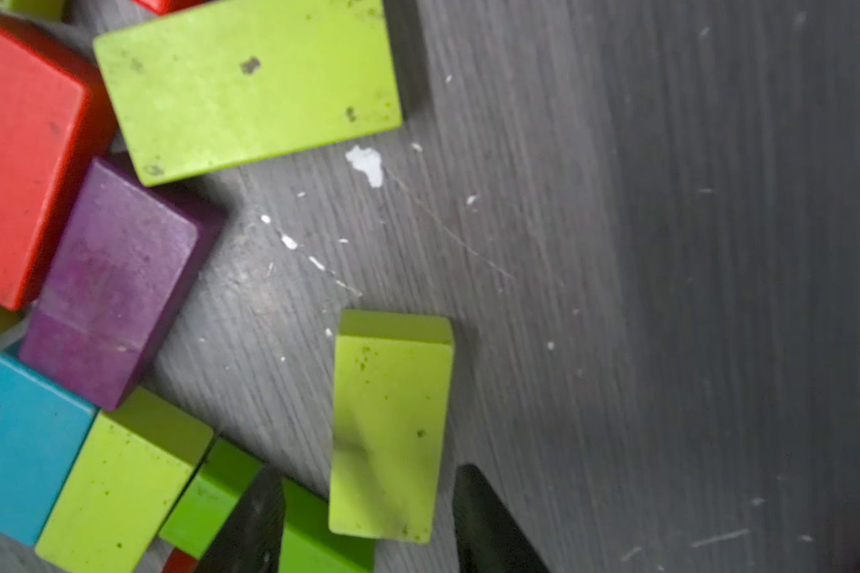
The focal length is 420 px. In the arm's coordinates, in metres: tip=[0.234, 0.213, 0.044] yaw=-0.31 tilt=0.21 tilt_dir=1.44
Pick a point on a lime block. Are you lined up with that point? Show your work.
Lime block: pixel (390, 400)
Spot straight below the gripper: (380, 435)
Offset right in the image ≈ 0.002 m
Offset up in the image ≈ 0.010 m
Image right, in the arm's axes = (cos(yaw), sin(yaw)) = (cos(-0.31), sin(-0.31)) = (0.952, -0.305)
Image up, in the arm's axes = (-sin(yaw), cos(yaw)) = (0.305, 0.952)
Move = offset right * image right + offset up * image up = 0.002 * (0.952, -0.305) + 0.010 * (0.305, 0.952) = (0.005, 0.009) m
Goal = tip + move = (0.234, 0.213) + (0.005, 0.009) = (0.239, 0.222) m
Length of the move = sqrt(0.005^2 + 0.009^2) = 0.010 m
Lined up (within 0.02 m)? 0.010 < 0.02, so yes
